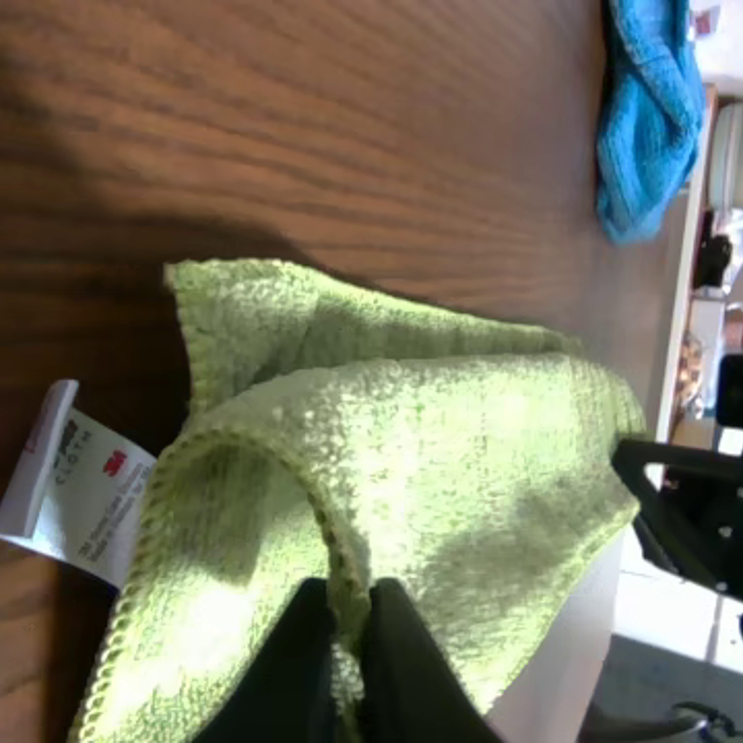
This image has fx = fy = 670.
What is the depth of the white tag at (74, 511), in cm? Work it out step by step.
Physical size ≈ 2.1 cm
Opposite edges: (55, 558), (108, 431)
Size in the image = √((108 − 55)² + (558 − 431)²) = 138 px
Distance from the camera = focal length × physical size ÷ size in the image = 670 × 2.1 ÷ 138 = 10.2 cm
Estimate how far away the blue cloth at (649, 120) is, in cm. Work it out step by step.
Physical size ≈ 5.3 cm
Opposite edges: (601, 117), (699, 125)
Size in the image = √((699 − 601)² + (125 − 117)²) = 98 px
Distance from the camera = focal length × physical size ÷ size in the image = 670 × 5.3 ÷ 98 = 36.2 cm
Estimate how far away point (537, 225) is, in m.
0.316
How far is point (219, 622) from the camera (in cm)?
11.7
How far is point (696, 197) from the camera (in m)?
1.072
